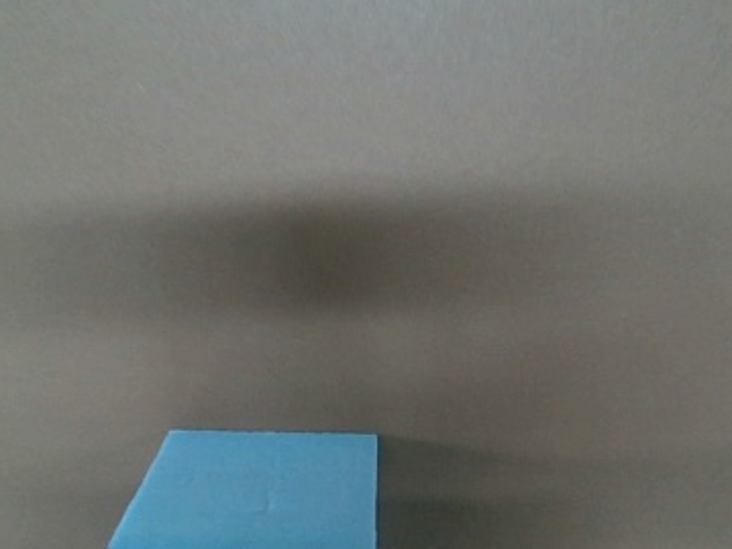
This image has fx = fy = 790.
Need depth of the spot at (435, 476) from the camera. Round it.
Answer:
23 centimetres
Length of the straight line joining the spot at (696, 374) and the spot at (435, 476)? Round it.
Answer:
8 centimetres
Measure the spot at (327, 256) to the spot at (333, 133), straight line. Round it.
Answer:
3 centimetres
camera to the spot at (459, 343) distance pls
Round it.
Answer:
22 centimetres
